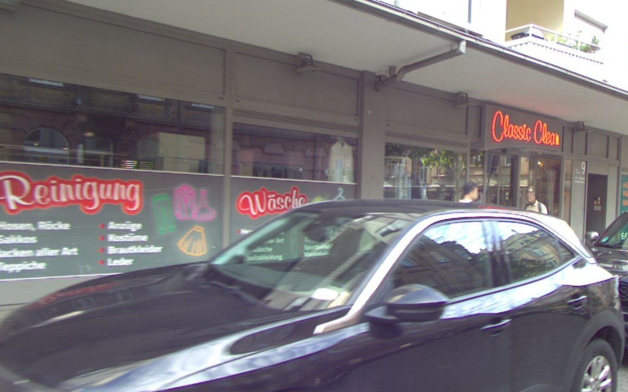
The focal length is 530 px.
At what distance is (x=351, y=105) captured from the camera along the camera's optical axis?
28.6ft

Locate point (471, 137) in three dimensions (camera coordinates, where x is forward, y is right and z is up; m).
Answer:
(10.43, 3.18, 1.14)

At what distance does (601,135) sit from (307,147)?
8.53m

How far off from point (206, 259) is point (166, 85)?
4.26 meters

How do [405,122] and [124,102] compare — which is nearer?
[405,122]

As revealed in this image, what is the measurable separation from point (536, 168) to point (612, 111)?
208 cm

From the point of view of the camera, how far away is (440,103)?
32.6 feet

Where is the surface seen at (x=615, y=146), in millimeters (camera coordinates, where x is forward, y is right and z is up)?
(13964, 8332, 1338)

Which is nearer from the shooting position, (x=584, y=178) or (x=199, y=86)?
(x=199, y=86)

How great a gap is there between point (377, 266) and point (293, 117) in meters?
4.75

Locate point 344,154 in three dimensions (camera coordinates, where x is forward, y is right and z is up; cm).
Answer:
(875, 52, 66)

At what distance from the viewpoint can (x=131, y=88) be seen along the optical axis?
676cm

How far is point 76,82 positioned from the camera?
641 centimetres

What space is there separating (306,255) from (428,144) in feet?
22.1

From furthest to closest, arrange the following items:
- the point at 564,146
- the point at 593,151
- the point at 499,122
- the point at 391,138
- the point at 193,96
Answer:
the point at 593,151, the point at 564,146, the point at 499,122, the point at 391,138, the point at 193,96

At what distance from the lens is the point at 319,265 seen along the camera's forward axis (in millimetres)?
3927

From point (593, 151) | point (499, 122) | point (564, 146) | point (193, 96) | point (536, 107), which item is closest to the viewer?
point (193, 96)

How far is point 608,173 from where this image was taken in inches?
544

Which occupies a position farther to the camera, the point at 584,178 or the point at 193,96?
the point at 584,178

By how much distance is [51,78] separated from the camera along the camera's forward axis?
6.25 m

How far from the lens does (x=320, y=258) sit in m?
3.80

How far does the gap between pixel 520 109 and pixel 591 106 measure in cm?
171

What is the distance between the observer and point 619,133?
13.9 metres
